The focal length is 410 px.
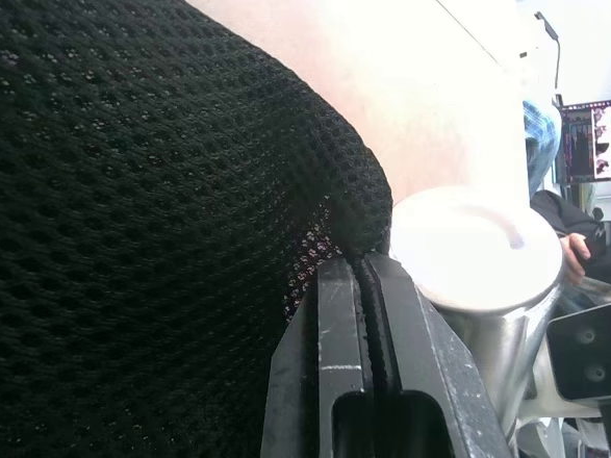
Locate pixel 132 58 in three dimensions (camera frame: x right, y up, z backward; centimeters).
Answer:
(-3.0, 3.0, -7.2)

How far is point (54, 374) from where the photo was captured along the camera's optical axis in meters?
0.067

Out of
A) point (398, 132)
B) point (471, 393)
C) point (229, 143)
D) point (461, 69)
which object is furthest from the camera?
point (461, 69)

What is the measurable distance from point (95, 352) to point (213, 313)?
22mm

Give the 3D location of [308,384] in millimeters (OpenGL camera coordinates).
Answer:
(0, -23, -59)

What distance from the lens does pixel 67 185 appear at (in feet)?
0.214

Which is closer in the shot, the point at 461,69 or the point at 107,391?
the point at 107,391

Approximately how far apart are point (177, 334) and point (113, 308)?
0.013 metres

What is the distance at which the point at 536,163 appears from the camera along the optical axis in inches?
32.90

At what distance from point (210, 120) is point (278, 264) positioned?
35mm

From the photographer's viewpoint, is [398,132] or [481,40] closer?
[398,132]

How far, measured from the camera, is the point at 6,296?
63 mm

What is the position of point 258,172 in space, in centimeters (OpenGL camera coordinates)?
(-1.0, 1.2, -9.1)

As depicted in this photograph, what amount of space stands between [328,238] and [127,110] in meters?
0.050

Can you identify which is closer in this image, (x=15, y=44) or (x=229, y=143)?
(x=15, y=44)

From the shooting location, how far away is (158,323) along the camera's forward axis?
7.7 cm

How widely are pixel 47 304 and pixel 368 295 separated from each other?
54 millimetres

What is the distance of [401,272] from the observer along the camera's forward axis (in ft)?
0.270

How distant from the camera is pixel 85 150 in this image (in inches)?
2.61

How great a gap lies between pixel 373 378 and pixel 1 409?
2.27 inches

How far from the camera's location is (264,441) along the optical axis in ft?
0.179

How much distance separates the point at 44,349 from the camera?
0.217 feet

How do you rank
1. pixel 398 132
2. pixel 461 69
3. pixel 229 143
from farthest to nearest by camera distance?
pixel 461 69 > pixel 398 132 > pixel 229 143
